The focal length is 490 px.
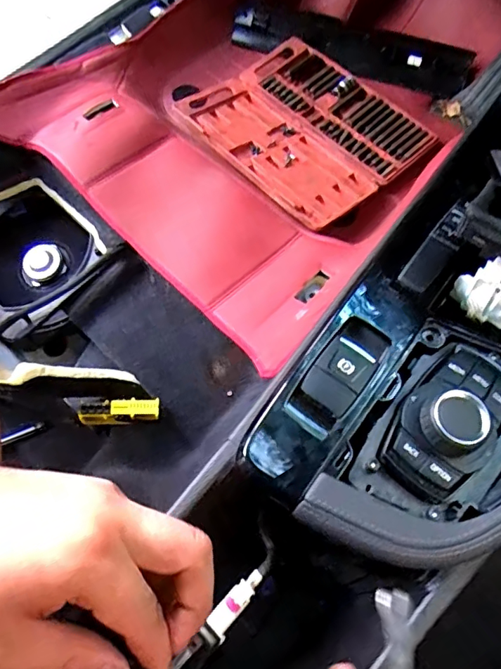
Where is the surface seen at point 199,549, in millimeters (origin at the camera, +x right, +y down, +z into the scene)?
(-25, 107, 244)

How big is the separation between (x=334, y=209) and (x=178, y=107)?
0.949ft

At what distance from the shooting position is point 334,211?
697mm

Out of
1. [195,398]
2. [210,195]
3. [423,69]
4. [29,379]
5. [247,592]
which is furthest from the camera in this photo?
[423,69]

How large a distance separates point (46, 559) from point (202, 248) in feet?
1.642

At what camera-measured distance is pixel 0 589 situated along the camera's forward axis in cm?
20.4

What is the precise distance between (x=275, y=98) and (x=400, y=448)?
26.32 inches

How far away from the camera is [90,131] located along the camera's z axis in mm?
692

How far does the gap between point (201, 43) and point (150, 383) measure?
604 millimetres

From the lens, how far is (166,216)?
2.249 feet

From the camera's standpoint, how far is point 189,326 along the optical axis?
66.0 centimetres

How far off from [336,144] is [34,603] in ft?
2.385

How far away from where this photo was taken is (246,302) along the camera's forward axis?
604 mm

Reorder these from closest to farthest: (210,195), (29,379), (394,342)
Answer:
(394,342)
(29,379)
(210,195)

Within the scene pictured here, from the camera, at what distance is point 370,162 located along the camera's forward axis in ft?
2.452

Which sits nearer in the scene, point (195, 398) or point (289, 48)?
point (195, 398)

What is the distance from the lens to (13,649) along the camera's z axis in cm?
20.8

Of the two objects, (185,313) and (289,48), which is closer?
(185,313)

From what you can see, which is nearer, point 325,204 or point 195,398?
point 195,398

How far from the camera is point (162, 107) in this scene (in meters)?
0.819

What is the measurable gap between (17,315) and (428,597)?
575mm

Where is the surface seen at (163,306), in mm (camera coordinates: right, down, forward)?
(-119, -39, 671)

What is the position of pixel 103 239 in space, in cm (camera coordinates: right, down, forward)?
(-20.2, -13.0, 67.8)
